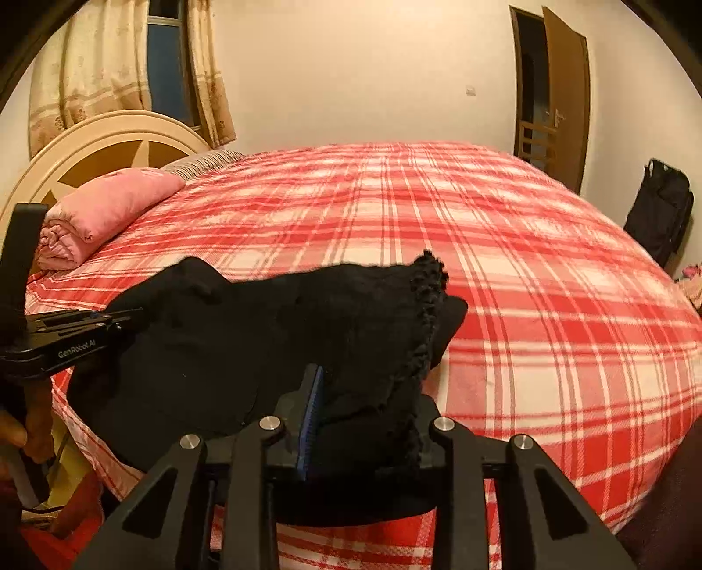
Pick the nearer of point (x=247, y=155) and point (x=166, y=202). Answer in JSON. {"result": "point (x=166, y=202)"}
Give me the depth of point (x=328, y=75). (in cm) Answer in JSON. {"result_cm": 151.0}
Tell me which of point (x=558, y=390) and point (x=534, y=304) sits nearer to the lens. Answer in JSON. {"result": "point (x=558, y=390)"}
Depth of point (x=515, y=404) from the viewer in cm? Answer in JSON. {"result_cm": 16.7}
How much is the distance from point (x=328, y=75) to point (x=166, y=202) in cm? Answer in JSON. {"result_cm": 165.1}
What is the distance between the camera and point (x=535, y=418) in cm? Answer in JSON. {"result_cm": 15.6}
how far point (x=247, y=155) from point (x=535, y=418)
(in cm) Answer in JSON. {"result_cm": 174.2}
